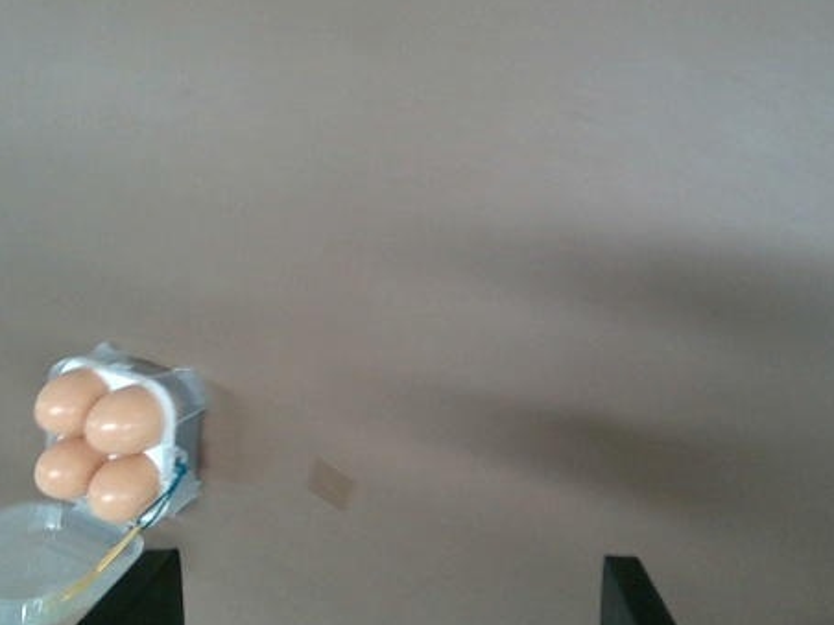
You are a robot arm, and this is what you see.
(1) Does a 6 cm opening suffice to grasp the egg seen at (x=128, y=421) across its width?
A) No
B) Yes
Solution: B
